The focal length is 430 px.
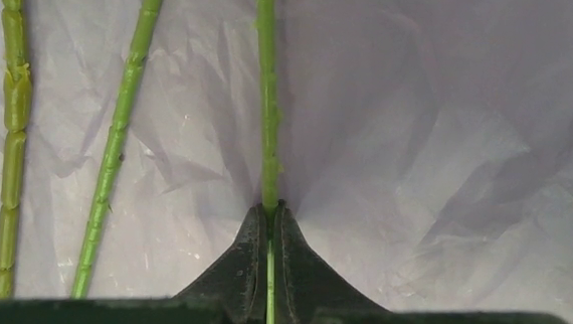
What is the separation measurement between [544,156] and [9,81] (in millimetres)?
163

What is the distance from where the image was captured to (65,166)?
0.462ft

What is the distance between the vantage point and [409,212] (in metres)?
0.151

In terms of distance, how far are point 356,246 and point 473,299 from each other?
1.82 inches

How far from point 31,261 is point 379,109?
5.25 inches

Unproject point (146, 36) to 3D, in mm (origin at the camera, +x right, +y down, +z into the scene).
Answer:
(-41, -37, 125)

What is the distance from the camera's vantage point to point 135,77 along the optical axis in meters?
0.130

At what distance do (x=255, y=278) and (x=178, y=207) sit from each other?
69 mm

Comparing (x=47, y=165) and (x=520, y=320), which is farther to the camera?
(x=47, y=165)

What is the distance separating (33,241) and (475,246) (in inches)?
6.09

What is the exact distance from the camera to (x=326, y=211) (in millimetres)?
152

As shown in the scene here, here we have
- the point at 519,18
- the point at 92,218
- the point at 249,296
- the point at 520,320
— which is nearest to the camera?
the point at 520,320

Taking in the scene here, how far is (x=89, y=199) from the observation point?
146mm

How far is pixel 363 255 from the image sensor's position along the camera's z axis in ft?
0.519

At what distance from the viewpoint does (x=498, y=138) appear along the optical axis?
135 millimetres

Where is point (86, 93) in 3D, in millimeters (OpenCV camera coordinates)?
(-62, -21, 132)

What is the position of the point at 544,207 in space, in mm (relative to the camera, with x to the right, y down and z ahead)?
(81, 14, 137)

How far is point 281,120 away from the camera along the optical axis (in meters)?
0.138

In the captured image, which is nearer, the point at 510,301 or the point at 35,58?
the point at 35,58

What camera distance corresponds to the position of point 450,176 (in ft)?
0.468

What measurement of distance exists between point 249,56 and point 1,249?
11.1cm

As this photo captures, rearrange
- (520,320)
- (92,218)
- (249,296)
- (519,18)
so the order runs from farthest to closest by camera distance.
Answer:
1. (92,218)
2. (519,18)
3. (249,296)
4. (520,320)

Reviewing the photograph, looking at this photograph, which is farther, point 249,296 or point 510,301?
point 510,301
